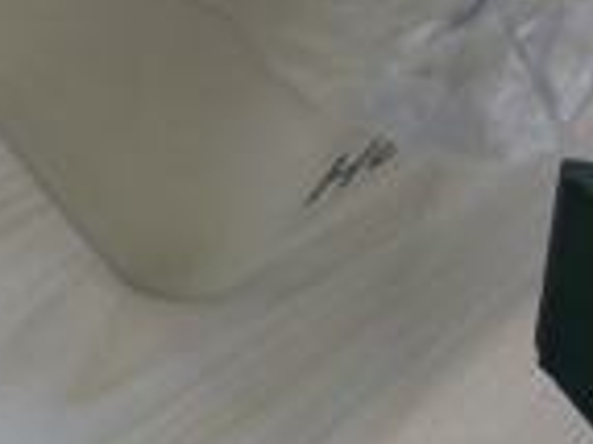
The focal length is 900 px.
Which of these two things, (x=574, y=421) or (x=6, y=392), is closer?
(x=6, y=392)

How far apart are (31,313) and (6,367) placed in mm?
17

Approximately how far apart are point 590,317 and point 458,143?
0.109m

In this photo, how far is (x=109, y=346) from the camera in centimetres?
24.4

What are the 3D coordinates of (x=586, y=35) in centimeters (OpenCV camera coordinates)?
(6.9, -4.5, 22.8)

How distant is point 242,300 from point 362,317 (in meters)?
0.037

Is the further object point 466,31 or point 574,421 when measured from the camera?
point 574,421

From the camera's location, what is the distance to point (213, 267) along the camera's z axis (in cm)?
24.2

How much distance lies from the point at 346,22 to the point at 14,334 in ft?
0.431

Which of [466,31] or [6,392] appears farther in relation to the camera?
[6,392]

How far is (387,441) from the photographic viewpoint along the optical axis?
0.255 m

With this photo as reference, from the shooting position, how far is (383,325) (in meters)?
0.275

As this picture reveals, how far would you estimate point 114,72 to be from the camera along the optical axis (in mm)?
201

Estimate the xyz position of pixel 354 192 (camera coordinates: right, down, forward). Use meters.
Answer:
(0.016, -0.009, 0.267)

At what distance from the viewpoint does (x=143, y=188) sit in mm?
221

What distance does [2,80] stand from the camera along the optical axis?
24.8 cm

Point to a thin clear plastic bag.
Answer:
(495, 39)

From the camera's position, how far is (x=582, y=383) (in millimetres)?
98
